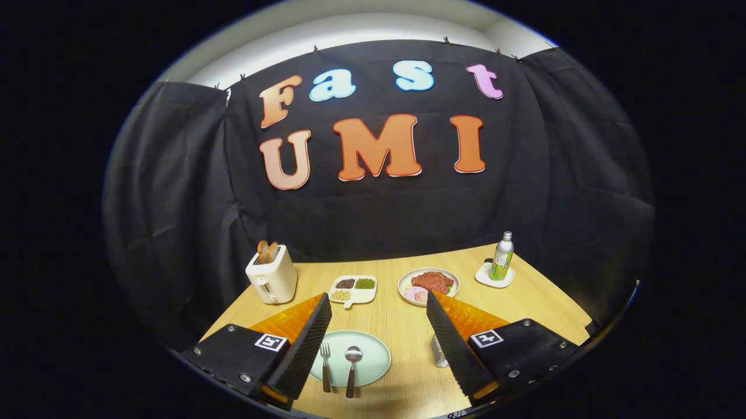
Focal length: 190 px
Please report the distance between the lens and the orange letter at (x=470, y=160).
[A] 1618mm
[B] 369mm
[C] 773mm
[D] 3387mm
C
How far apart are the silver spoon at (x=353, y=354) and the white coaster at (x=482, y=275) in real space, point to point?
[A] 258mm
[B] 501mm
B
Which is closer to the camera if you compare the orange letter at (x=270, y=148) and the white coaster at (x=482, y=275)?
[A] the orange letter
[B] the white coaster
B
